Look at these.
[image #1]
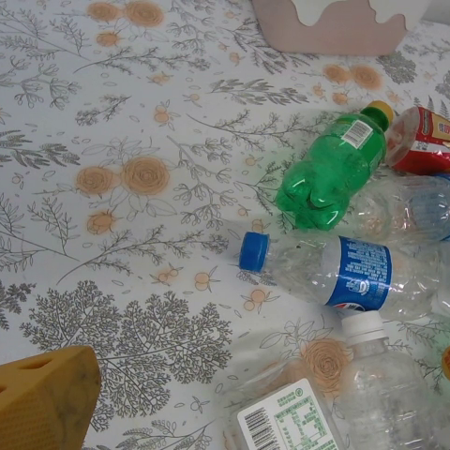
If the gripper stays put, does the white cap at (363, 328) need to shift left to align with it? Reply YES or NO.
YES
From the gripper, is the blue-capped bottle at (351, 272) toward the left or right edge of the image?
right
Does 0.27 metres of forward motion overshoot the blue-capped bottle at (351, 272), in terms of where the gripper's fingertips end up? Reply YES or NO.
YES
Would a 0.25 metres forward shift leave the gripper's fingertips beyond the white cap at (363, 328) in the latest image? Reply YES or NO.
YES
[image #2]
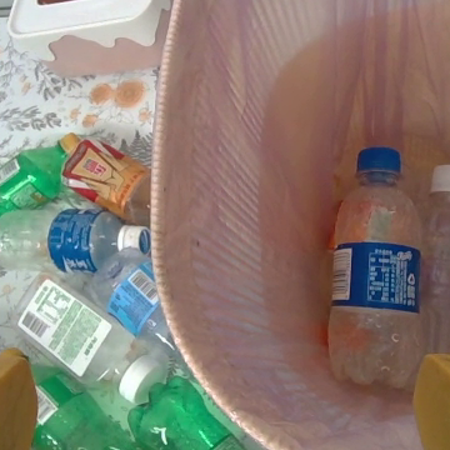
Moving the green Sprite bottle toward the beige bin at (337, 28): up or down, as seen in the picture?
up
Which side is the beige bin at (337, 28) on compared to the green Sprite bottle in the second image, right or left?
right
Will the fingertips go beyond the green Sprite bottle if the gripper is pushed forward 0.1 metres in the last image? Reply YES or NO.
NO
